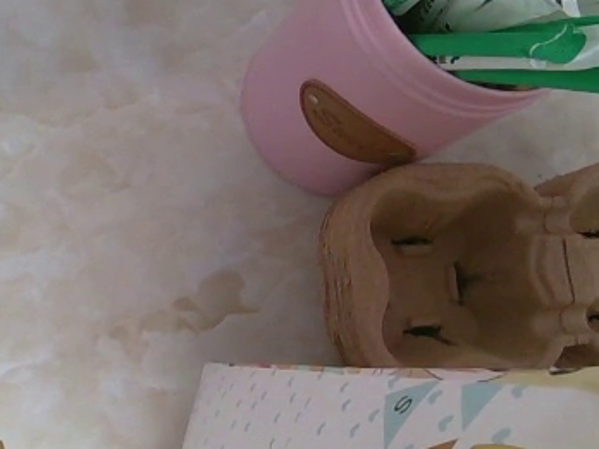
estimated depth of the pink cup at (338, 86): 281 mm
